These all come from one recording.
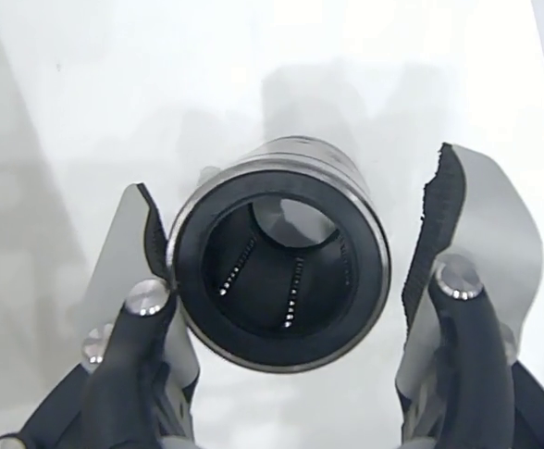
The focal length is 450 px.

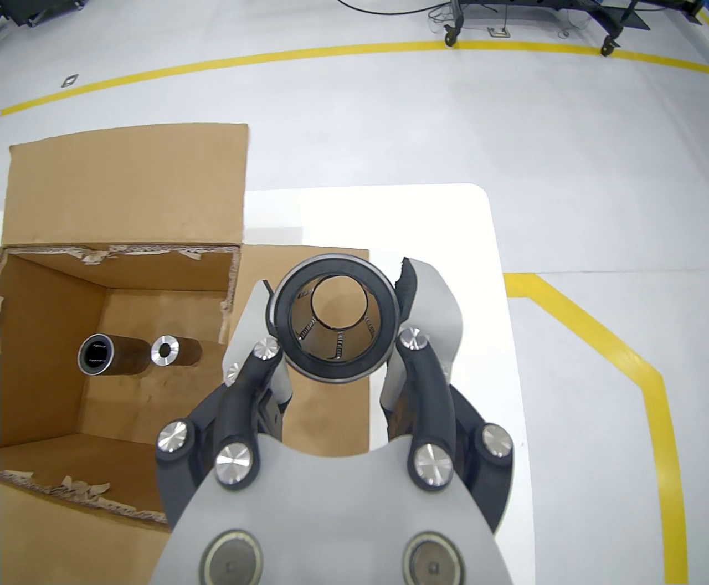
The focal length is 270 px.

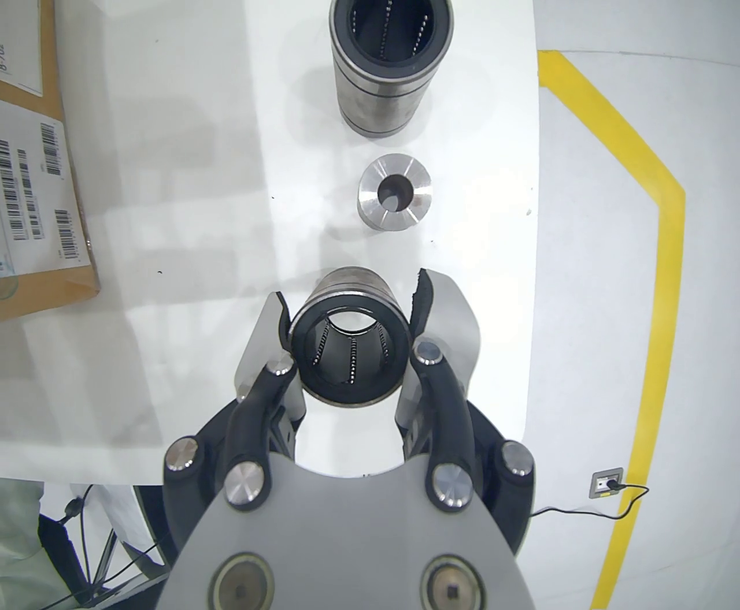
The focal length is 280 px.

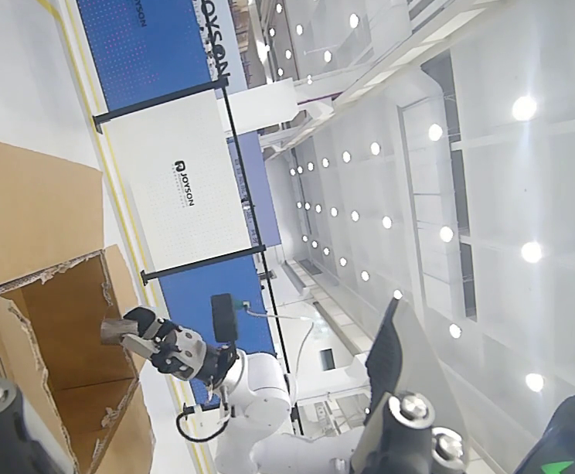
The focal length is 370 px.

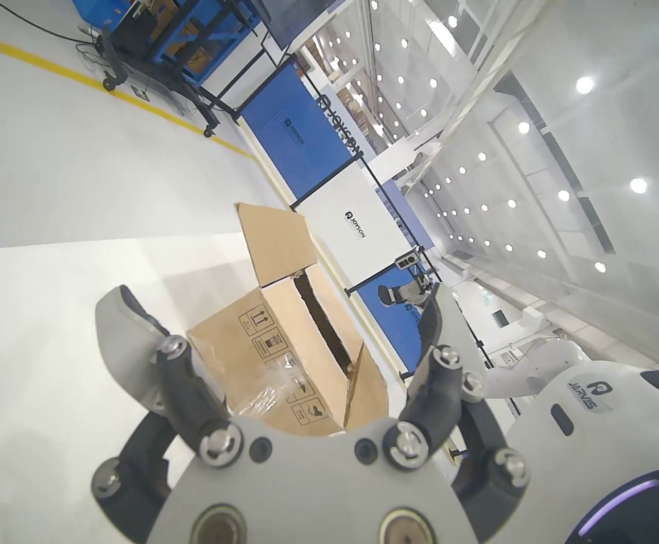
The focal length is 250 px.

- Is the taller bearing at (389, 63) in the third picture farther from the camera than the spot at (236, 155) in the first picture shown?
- No.
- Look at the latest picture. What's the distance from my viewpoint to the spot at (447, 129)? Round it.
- Roughly 5.38 metres.
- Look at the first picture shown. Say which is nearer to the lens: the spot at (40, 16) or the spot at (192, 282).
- The spot at (192, 282).
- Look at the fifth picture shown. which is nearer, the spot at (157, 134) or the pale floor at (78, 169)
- The pale floor at (78, 169).
